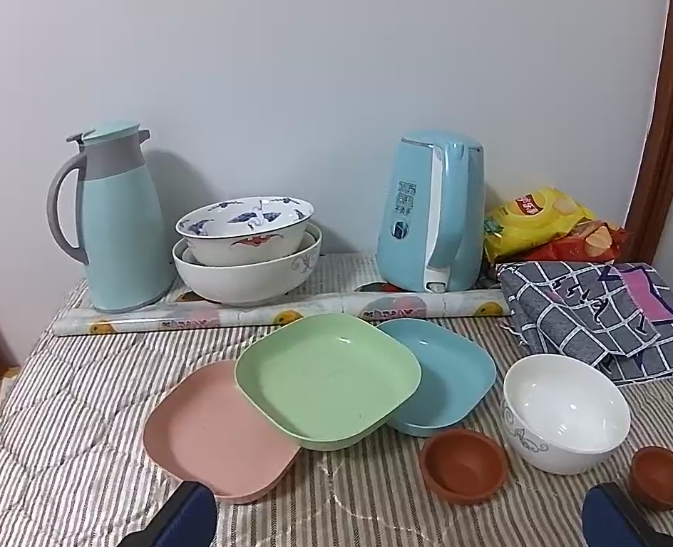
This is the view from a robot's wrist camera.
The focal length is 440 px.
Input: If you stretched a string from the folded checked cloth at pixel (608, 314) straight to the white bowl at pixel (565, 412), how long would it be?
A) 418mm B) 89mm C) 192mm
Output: C) 192mm
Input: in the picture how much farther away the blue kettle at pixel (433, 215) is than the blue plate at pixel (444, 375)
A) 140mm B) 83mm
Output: B) 83mm
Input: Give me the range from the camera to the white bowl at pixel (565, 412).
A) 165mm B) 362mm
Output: B) 362mm
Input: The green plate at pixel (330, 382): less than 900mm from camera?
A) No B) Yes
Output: B) Yes
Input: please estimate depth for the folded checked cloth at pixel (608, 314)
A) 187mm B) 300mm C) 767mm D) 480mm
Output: D) 480mm
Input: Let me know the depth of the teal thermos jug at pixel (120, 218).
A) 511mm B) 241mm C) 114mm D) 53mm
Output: A) 511mm
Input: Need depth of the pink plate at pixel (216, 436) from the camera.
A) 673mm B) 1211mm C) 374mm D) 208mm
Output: C) 374mm
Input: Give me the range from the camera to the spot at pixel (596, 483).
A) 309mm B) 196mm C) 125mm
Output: A) 309mm
